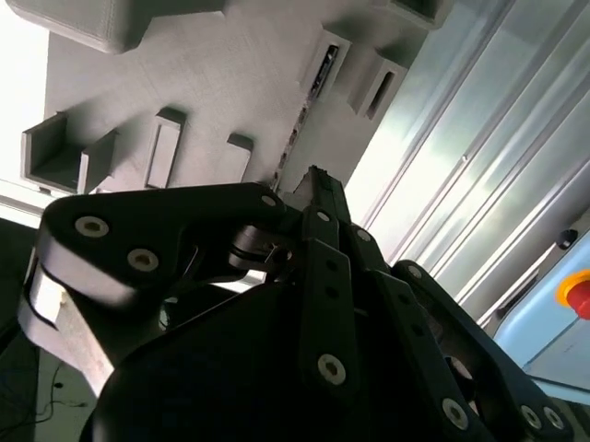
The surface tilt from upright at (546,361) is 87°.
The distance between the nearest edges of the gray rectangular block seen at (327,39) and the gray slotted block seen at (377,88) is 0.7 in.
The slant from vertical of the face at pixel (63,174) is 6°.
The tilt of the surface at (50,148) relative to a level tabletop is 87°.
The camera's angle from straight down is 32°.
